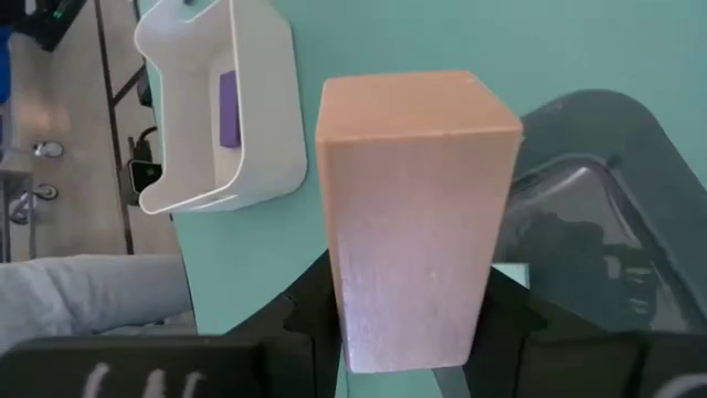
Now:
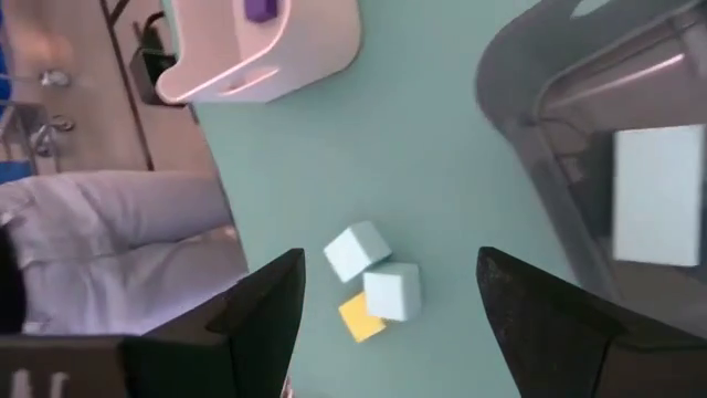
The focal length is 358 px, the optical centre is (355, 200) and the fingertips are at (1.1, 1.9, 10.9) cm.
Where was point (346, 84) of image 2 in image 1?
[295, 203]
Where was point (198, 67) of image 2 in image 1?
[176, 184]
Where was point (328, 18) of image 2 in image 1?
[279, 160]
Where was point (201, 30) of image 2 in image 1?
[183, 153]
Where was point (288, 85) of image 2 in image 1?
[251, 200]
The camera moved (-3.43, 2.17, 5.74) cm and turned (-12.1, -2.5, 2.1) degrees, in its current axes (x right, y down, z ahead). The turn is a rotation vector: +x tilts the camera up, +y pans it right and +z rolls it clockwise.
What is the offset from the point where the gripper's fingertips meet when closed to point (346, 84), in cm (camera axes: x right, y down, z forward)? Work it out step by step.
In image 1: (295, 203)
Lens distortion: small
Without the rotation = (295, 203) rotated by (12.1, 2.5, -2.1) degrees = (309, 129)
Disparity in y = 129 - 84 = 45 px
Pixels from centre = 129 - 200 = -71 px
Depth = (focal length * move down - pixels from centre * move ahead) / disparity = (358 * 2.17 - (-71) * 5.74) / 45 = (776.86 - (-407.54)) / 45 = 1184.4 / 45 = 26.3 cm
Right of the camera = (x - centre x) * depth / focal length = (346 - 355) * 26.3 / 358 = -0.7 cm
Down from the camera = (y - centre y) * depth / focal length = (84 - 200) * 26.3 / 358 = -8.5 cm
Offset = (right, down, depth) - fingertips = (-0.7, -8.5, 26.3) - (1.1, 1.9, 10.9) = (-1.8, -10.4, 15.4) cm
If I closed now, would that point be between the fingertips? no
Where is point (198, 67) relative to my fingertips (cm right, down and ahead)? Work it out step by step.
In image 1: (176, 184)
Lens distortion: small
Without the rotation = (176, 184) rotated by (12.1, 2.5, -2.1) degrees = (188, 114)
Disparity in y = 114 - 67 = 47 px
Pixels from centre = 114 - 200 = -86 px
Depth = (focal length * move down - pixels from centre * move ahead) / disparity = (358 * 2.17 - (-86) * 5.74) / 47 = (776.86 - (-493.64)) / 47 = 1270.5 / 47 = 27.0 cm
Right of the camera ≈ -12.0 cm
Down from the camera ≈ -10.1 cm
Offset = (right, down, depth) - fingertips = (-12.0, -10.1, 27.0) - (1.1, 1.9, 10.9) = (-13.1, -12.0, 16.1) cm
If I closed now, would that point be between the fingertips? no
